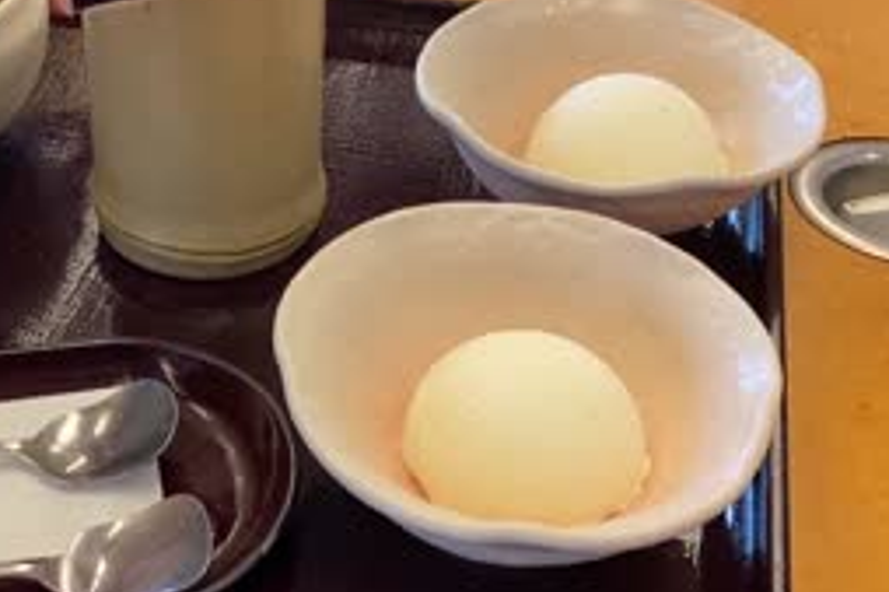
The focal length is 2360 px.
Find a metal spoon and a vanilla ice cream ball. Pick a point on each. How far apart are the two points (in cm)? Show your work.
Metal spoon: pixel (78, 572), depth ≈ 57.0 cm
Vanilla ice cream ball: pixel (526, 432), depth ≈ 57.0 cm
Gap across the image ≈ 11.4 cm
Depth gap = 57.0 − 57.0 = 0.0 cm
Straight-line distance = √(gap across the image² + depth gap²) = √(11.4² + 0.0²) = 11.4 cm
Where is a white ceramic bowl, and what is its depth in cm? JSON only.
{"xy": [526, 288], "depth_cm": 61.7}
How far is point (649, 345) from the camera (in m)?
0.604
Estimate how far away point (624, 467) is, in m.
0.573
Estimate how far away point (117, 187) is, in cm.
67.9
